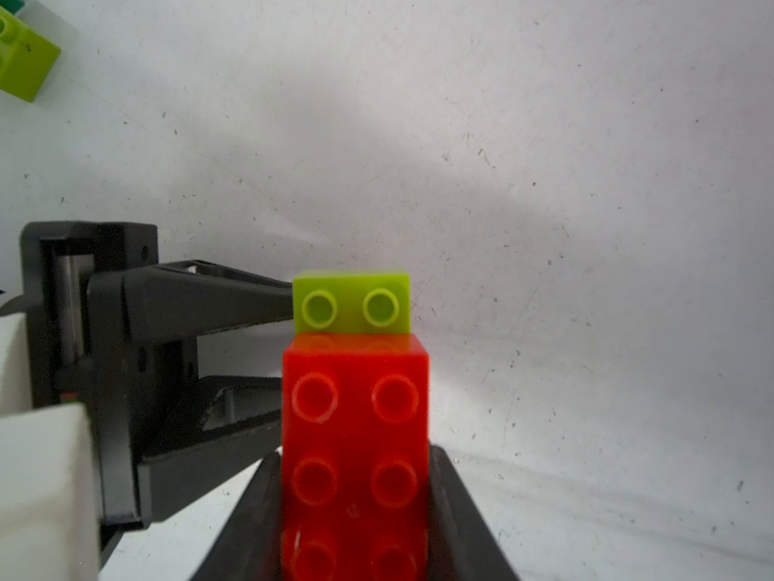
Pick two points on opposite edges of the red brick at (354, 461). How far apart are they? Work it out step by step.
True size ≈ 3.1 cm
Edges: (282, 461), (427, 463)
Size in pixels = sqrt((427 - 282)^2 + (463 - 461)^2) = 145 px
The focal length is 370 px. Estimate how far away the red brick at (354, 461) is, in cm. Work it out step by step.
Depth = focal length * true size / size in pixels = 370 * 3.1 / 145 = 7.9 cm
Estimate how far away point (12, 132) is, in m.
0.193
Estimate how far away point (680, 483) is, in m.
0.166
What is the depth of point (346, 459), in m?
0.079
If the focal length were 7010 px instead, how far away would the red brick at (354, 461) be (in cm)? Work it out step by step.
Depth = focal length * true size / size in pixels = 7010 * 3.1 / 145 = 149.9 cm
